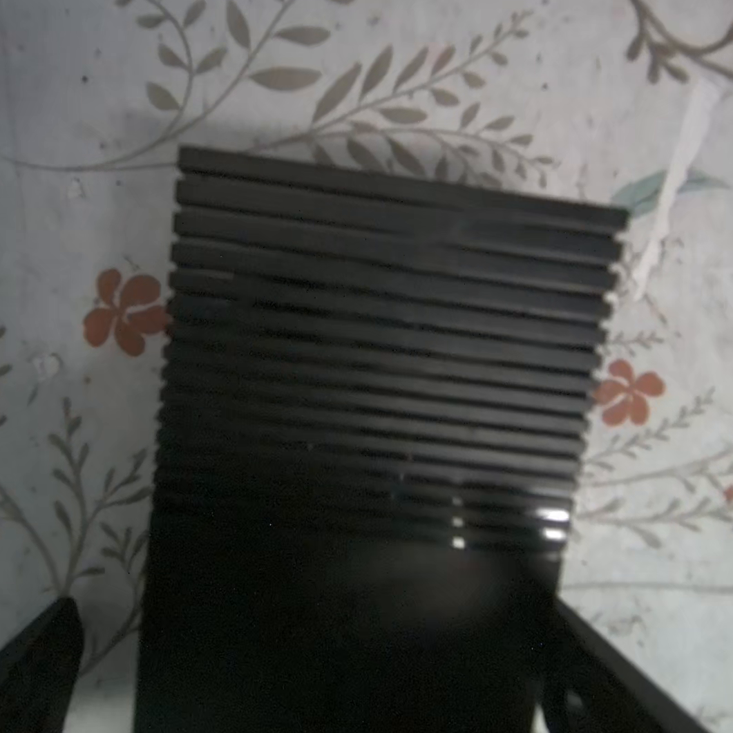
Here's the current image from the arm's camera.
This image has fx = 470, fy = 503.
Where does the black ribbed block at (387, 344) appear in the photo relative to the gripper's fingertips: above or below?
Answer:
above
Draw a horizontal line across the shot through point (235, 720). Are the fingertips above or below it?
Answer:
above
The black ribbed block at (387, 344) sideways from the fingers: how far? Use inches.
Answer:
0.5 inches right
